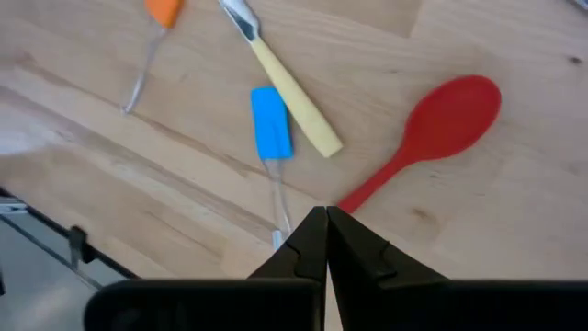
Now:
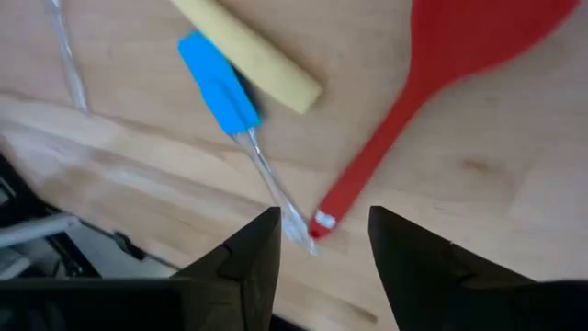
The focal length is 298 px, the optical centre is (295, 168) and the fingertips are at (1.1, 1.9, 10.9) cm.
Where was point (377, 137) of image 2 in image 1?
[368, 183]
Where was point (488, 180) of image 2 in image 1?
[424, 225]
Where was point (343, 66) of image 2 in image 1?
[359, 136]
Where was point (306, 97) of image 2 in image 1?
[332, 148]
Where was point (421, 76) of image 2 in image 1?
[405, 152]
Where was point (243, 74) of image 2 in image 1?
[297, 124]
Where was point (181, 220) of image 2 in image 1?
[168, 223]
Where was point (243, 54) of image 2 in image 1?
[303, 113]
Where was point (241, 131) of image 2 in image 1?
[271, 159]
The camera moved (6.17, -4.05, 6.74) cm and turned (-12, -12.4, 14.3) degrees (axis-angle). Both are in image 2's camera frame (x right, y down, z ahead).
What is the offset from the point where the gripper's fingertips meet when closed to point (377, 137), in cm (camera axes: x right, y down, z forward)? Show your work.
Match in image 1: (368, 183)
Lens distortion: small
With the camera's turn undone = (368, 183) rotated by (12, 12.4, -14.3) degrees = (437, 90)
Shift in x = 437 − 377 = 60 px
Pixels from centre = 437 − 295 = 142 px
Depth = (focal length × move right − pixels from centre × move ahead) / shift = (298 × 6.17 − 142 × 6.74) / 60 = (1838.66 − 957.08) / 60 = 881.58 / 60 = 14.7 cm
Right of the camera = (x − centre x) × depth / focal length = (377 − 295) × 14.7 / 298 = 4.0 cm
Down from the camera = (y − centre y) × depth / focal length = (137 − 168) × 14.7 / 298 = -1.5 cm
From the fingertips = (right, down, depth) − fingertips = (4.0, -1.5, 14.7) − (1.1, 1.9, 10.9) = (2.9, -3.4, 3.8) cm
Between the fingers? no
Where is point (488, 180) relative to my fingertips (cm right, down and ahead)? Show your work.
Match in image 1: (424, 225)
Lens distortion: small
With the camera's turn undone = (424, 225) rotated by (12, 12.4, -14.3) degrees = (512, 119)
Shift in y = 119 − 180 = -61 px
Pixels from centre = 119 − 168 = -49 px
Depth = (focal length × move down − pixels from centre × move ahead) / shift = (298 × (-4.05) − (-49) × 6.74) / (-61) = (-1206.9 − (-330.26)) / (-61) = -876.64 / (-61) = 14.4 cm
Right of the camera = (x − centre x) × depth / focal length = (488 − 295) × 14.4 / 298 = 9.3 cm
Down from the camera = (y − centre y) × depth / focal length = (180 − 168) × 14.4 / 298 = 0.6 cm
From the fingertips = (right, down, depth) − fingertips = (9.3, 0.6, 14.4) − (1.1, 1.9, 10.9) = (8.2, -1.3, 3.5) cm
Between the fingers? no
